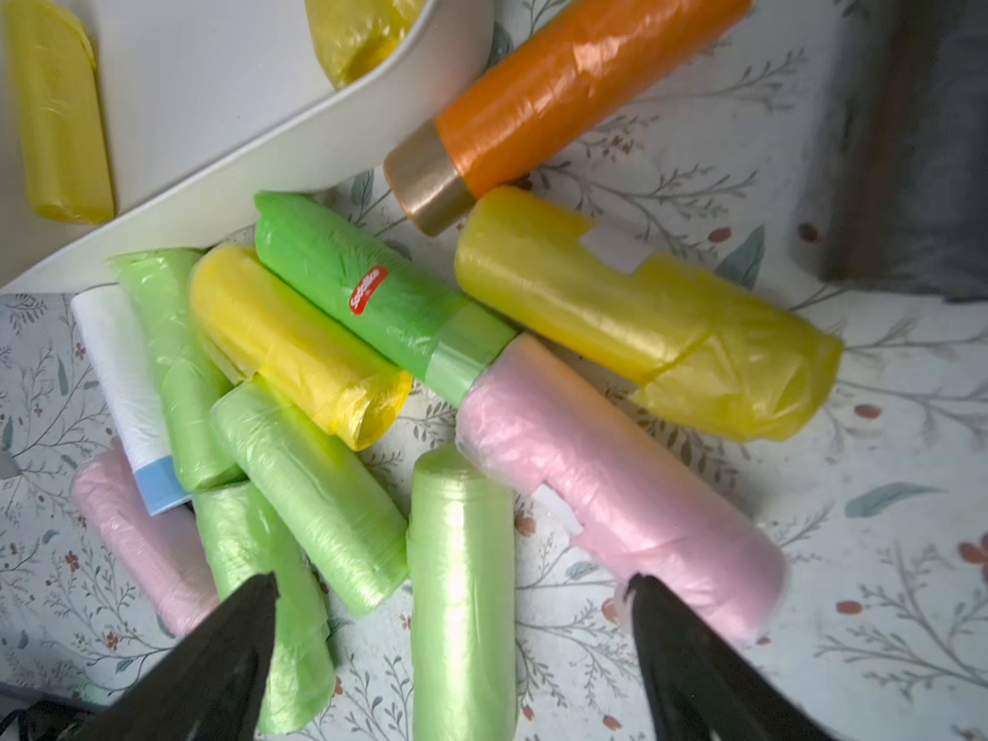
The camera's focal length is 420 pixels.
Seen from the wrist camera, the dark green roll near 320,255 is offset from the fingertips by 0.07 m to the left.
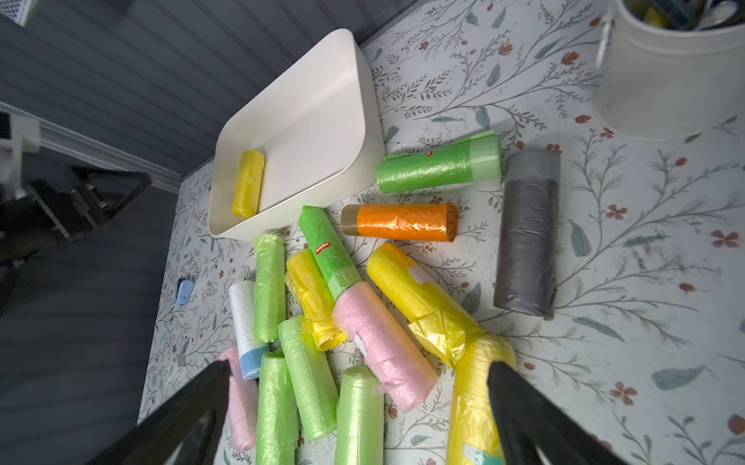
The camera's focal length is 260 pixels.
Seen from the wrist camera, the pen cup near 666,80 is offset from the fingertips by 0.21 m to the right.
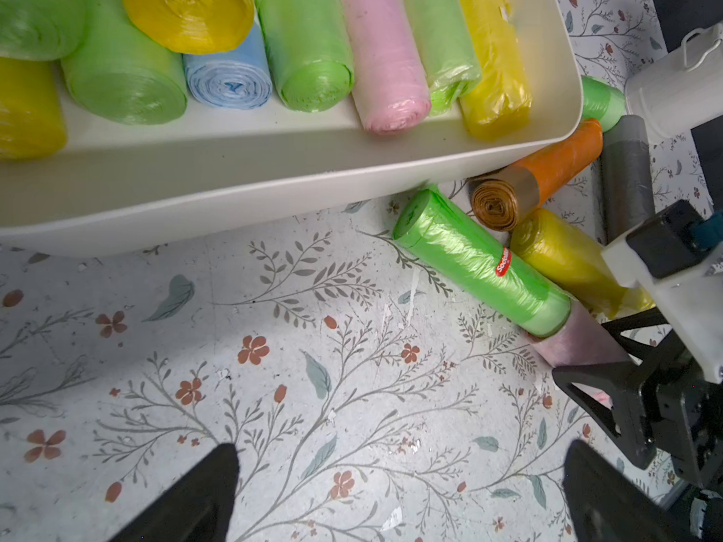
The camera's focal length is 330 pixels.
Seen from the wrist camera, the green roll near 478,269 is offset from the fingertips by 0.06 m to the right.
